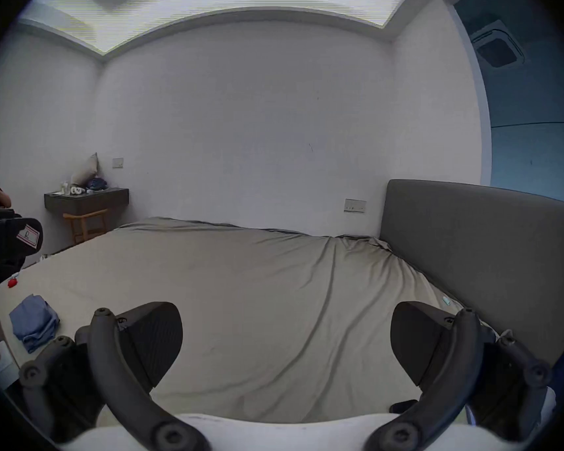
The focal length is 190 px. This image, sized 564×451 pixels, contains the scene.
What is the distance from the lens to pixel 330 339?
446mm

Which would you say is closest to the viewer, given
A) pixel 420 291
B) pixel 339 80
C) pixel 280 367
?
pixel 280 367

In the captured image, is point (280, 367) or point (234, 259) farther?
point (234, 259)

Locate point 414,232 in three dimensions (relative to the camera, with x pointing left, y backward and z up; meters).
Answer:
(-0.789, -0.937, -0.051)

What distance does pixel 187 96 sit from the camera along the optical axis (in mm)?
1177

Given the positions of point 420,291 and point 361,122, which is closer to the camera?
point 420,291

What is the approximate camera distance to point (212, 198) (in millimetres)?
1394

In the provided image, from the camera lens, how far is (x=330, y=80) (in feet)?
3.714

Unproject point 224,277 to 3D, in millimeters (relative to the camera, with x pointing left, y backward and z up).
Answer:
(231, -720, -212)

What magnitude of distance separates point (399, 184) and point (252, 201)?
3.573 ft

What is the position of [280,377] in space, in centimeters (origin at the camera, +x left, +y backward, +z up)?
(0.6, -32.4, -33.5)

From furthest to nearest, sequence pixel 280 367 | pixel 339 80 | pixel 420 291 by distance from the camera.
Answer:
pixel 339 80
pixel 420 291
pixel 280 367

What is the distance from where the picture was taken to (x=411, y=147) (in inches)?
41.59

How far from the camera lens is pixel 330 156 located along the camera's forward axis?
4.250ft

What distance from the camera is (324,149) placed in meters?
1.283

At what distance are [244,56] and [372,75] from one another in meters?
1.072

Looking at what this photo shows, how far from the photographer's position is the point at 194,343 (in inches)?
15.12

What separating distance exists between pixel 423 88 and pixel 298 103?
92.9 centimetres

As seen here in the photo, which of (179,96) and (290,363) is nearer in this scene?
(290,363)

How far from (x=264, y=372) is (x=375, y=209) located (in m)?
1.383

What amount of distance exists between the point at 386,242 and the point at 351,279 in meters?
0.648

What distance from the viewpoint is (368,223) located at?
1.411 metres

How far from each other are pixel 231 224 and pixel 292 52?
4.950ft
